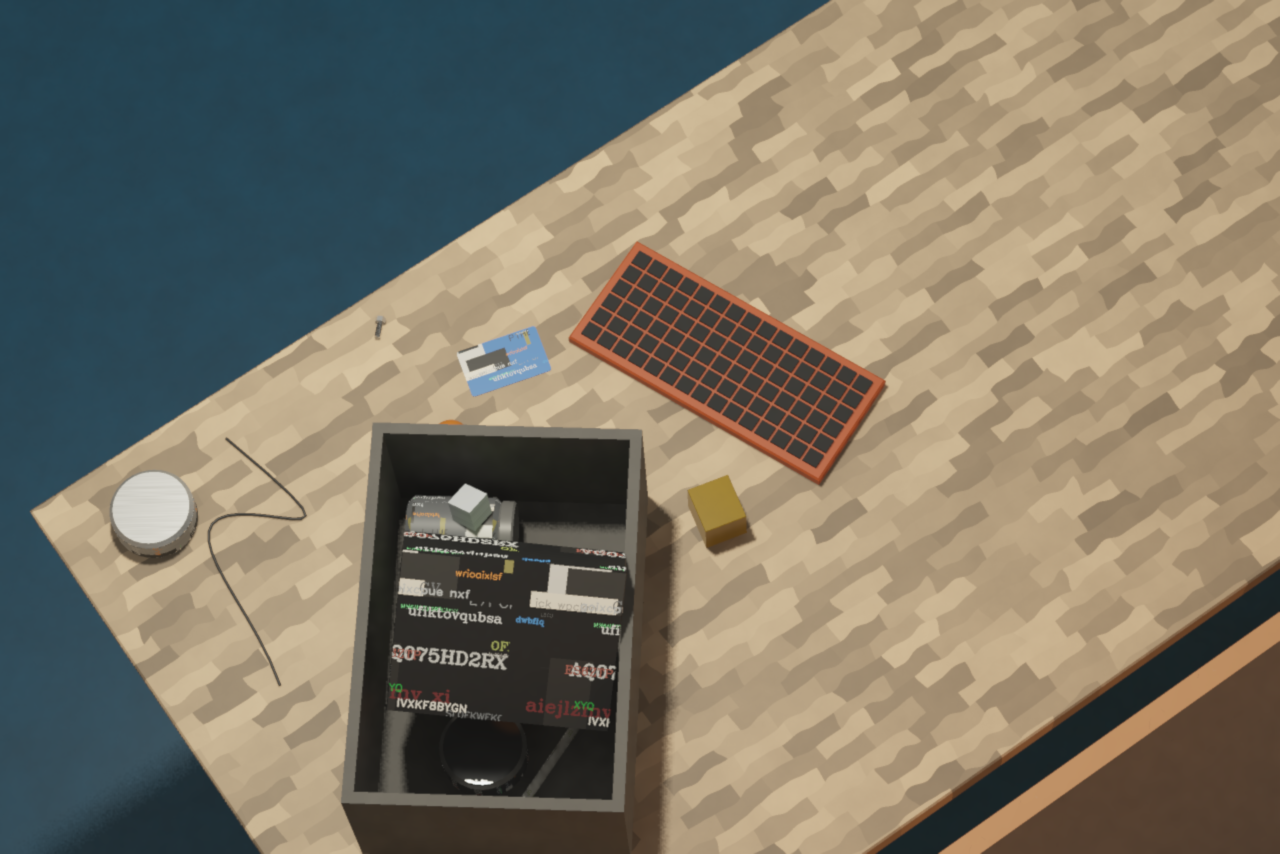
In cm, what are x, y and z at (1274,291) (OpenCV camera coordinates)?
(65.2, -13.9, 331.0)

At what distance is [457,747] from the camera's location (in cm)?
310.9

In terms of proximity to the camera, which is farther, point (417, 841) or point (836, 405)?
point (836, 405)

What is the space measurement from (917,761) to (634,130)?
751mm

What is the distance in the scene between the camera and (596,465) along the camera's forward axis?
3.15 metres

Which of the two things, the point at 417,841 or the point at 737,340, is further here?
the point at 737,340

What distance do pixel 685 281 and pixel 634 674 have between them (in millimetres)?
464

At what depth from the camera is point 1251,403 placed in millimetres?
3262

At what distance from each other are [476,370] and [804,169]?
16.10 inches

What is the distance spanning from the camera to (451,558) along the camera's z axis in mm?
2973

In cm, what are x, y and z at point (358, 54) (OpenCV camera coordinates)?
(-38.6, -51.1, 442.0)

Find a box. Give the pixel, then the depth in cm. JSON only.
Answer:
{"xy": [506, 631], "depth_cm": 299.3}

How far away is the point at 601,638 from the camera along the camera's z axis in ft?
9.84

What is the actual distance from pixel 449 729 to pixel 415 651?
15.0 centimetres

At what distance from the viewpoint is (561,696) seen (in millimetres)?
3011

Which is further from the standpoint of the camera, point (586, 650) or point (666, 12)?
point (666, 12)

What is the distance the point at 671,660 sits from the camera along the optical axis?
3.18m

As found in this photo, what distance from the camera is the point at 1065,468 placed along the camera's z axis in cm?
324.1
